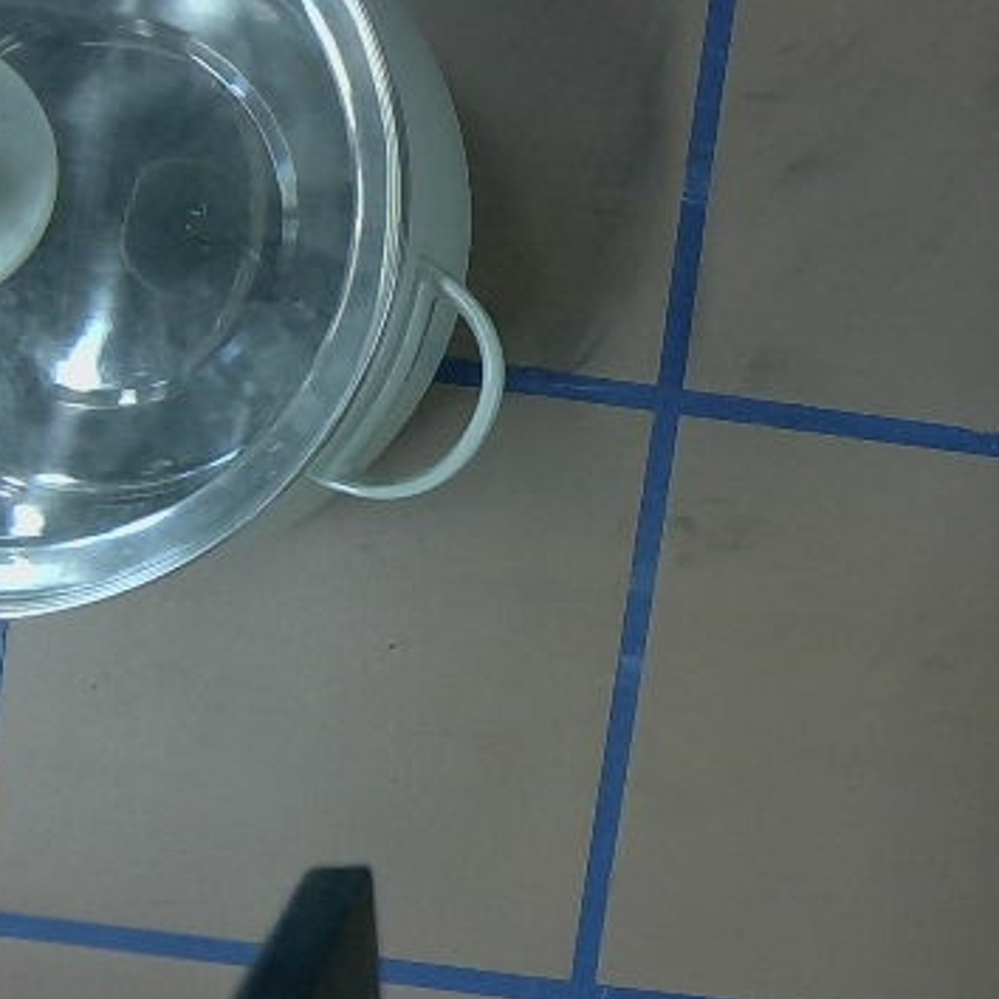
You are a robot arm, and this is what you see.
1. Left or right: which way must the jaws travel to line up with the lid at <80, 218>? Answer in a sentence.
Relative to my fingers, the lid at <80, 218> is on my left.
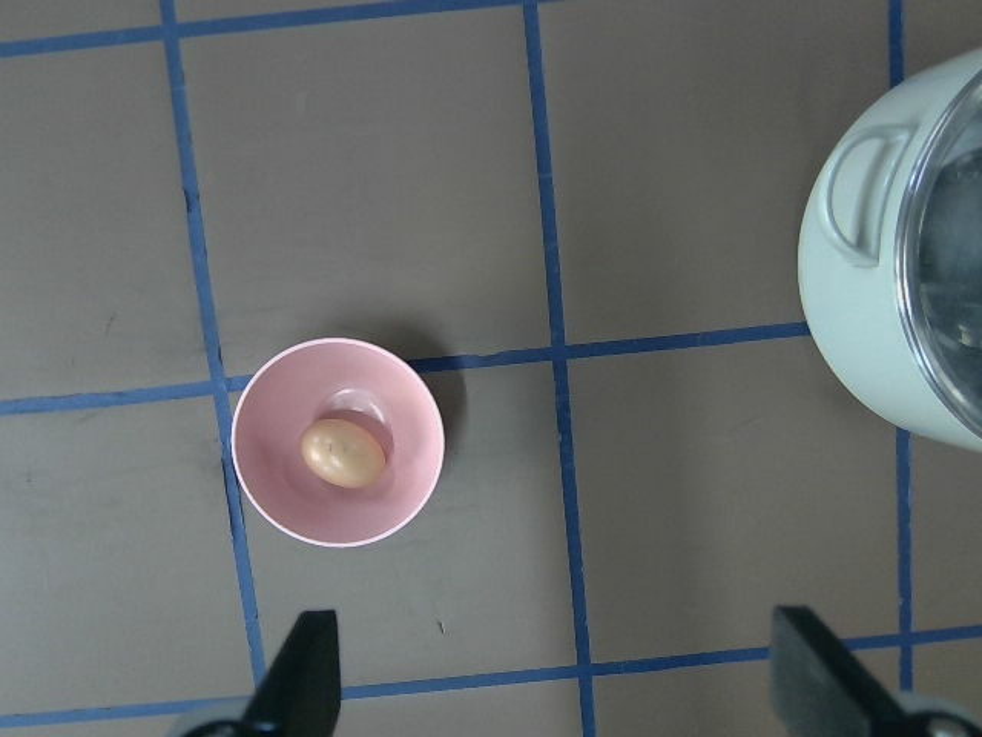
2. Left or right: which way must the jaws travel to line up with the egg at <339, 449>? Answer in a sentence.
Relative to my fingers, the egg at <339, 449> is on my left.
